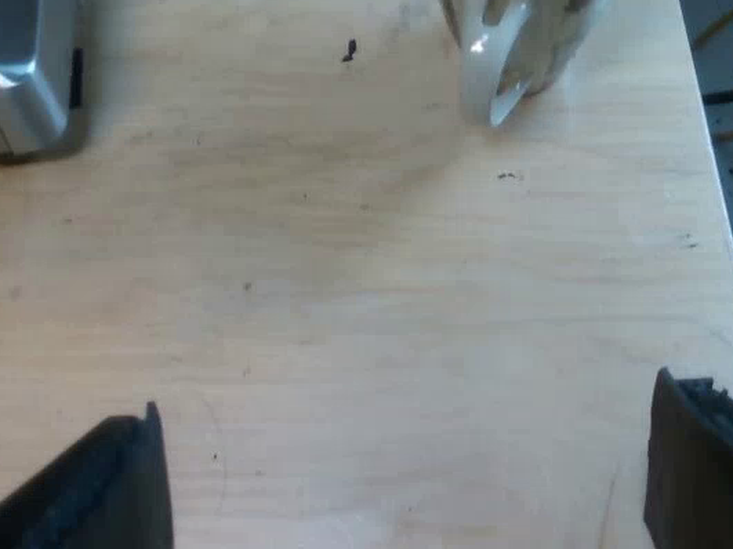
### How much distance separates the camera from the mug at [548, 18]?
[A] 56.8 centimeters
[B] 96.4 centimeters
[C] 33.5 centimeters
C

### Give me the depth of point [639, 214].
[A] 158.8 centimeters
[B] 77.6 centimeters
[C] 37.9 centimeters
C

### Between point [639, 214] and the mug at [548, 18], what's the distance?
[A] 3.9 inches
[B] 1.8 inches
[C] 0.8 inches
A

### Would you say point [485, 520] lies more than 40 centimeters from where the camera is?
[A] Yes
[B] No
B

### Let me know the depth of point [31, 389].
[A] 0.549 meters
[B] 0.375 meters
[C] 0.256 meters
B

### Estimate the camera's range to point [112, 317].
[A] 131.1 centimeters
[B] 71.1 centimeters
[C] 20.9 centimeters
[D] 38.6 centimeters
D

